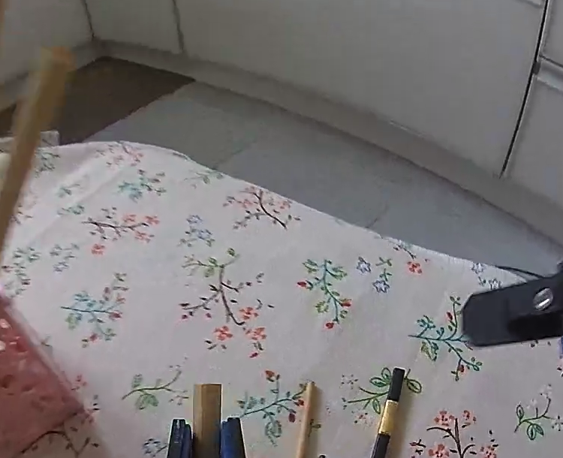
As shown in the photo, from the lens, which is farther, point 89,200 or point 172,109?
point 172,109

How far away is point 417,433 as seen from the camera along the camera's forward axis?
214 mm

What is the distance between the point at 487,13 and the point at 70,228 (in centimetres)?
58.4

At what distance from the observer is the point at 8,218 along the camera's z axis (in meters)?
0.125

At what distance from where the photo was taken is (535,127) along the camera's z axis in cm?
59.2

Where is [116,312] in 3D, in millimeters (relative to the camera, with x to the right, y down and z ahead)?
(-101, 50, 268)

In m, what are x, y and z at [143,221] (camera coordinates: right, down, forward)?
(-0.099, -0.007, 0.328)

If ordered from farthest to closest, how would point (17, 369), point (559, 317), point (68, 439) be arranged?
point (68, 439) → point (17, 369) → point (559, 317)

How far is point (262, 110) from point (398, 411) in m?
0.833

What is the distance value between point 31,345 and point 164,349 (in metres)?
0.089

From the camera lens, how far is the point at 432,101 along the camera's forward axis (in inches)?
27.40

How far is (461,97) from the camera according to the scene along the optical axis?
656 mm

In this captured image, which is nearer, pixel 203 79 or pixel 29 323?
pixel 29 323

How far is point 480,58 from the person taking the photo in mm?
596

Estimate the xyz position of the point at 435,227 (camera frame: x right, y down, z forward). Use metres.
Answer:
(0.246, -0.009, 0.714)

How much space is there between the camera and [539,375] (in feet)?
0.783

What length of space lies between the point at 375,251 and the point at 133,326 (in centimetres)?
16.3

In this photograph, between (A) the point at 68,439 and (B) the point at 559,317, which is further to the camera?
(A) the point at 68,439

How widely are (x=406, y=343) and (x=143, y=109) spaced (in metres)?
0.901

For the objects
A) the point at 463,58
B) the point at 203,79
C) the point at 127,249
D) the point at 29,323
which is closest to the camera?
the point at 29,323

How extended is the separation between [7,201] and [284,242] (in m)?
0.209

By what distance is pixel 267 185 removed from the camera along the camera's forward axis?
30.78 inches

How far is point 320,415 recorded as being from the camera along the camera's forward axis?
0.727ft
